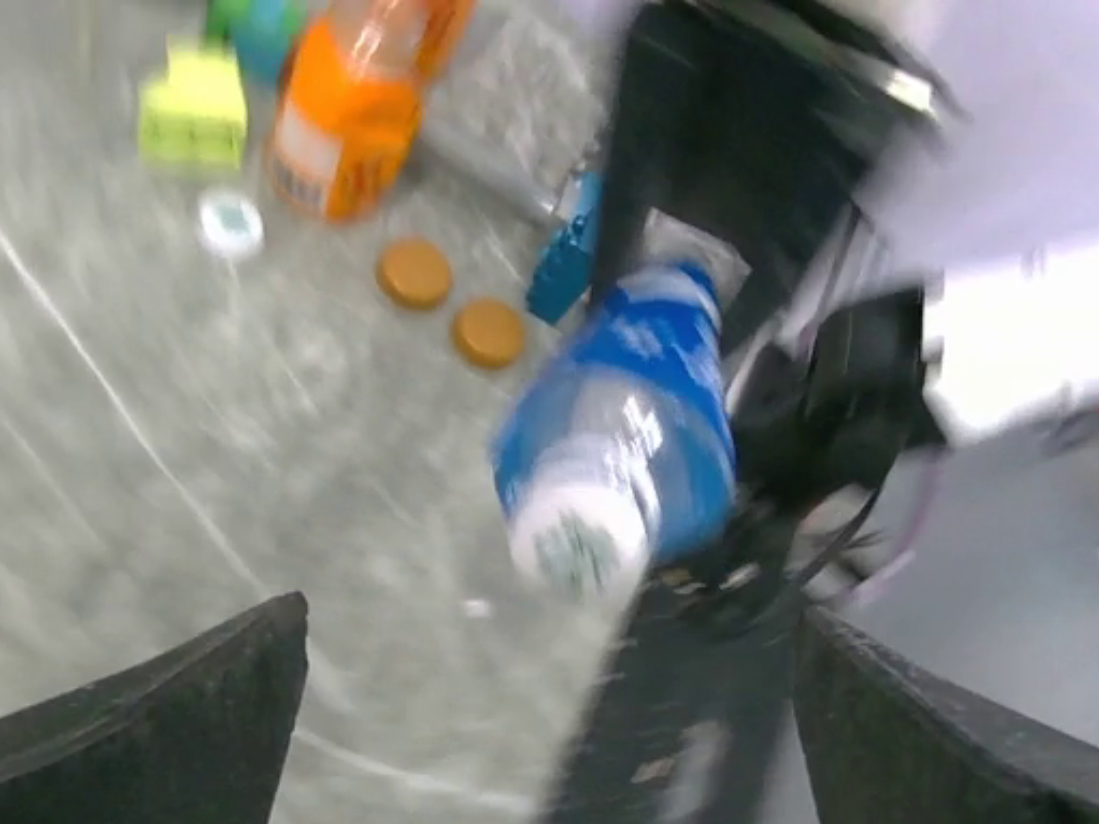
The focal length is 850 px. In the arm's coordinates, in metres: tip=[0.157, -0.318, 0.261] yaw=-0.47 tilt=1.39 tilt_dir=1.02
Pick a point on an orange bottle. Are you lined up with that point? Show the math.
Orange bottle: pixel (349, 119)
Going straight down, the gripper lands at: (331, 816)
Offset right in the image ≈ -0.052 m (as if seen from straight overhead; perspective puts the point's pixel right of the landing spot)
Offset up in the image ≈ 0.288 m
Image right, in the arm's axes = (cos(yaw), sin(yaw)) = (cos(-0.47), sin(-0.47)) = (0.892, -0.453)
Image up, in the arm's axes = (-sin(yaw), cos(yaw)) = (0.453, 0.892)
Move = offset right × image right + offset up × image up = -0.052 × (0.892, -0.453) + 0.288 × (0.453, 0.892) = (0.084, 0.280) m
New position = tip + move = (0.157, -0.318) + (0.084, 0.280) = (0.241, -0.038) m
Length of the move = √(0.084² + 0.280²) = 0.292 m
Lined up (within 0.02 m)? 0.292 ≥ 0.02, so no
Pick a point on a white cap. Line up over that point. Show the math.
White cap: pixel (577, 536)
Going straight down, the gripper lands at: (331, 816)
Offset right in the image ≈ 0.013 m
Offset up in the image ≈ 0.028 m
Image right, in the arm's axes = (cos(yaw), sin(yaw)) = (cos(-0.47), sin(-0.47)) = (0.892, -0.453)
Image up, in the arm's axes = (-sin(yaw), cos(yaw)) = (0.453, 0.892)
Move = offset right × image right + offset up × image up = 0.013 × (0.892, -0.453) + 0.028 × (0.453, 0.892) = (0.024, 0.019) m
New position = tip + move = (0.157, -0.318) + (0.024, 0.019) = (0.181, -0.299) m
Length of the move = √(0.024² + 0.019²) = 0.031 m
Lined up already (within 0.02 m)? 0.031 ≥ 0.02, so no
